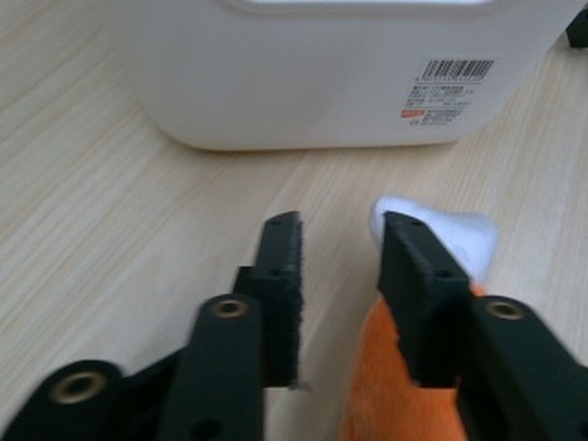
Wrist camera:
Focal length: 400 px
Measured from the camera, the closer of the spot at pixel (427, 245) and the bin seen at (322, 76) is the spot at pixel (427, 245).
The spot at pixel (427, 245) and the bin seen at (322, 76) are 8.1 cm apart.
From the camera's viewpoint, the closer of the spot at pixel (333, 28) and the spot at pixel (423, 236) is the spot at pixel (423, 236).
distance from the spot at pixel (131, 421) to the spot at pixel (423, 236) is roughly 6.8 cm
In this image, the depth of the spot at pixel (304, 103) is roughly 15.5 cm.
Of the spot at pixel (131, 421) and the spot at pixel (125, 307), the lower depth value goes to the spot at pixel (131, 421).
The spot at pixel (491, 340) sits 6.1 cm from the camera.
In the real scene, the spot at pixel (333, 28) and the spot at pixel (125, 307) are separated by 12.9 cm, point to point.
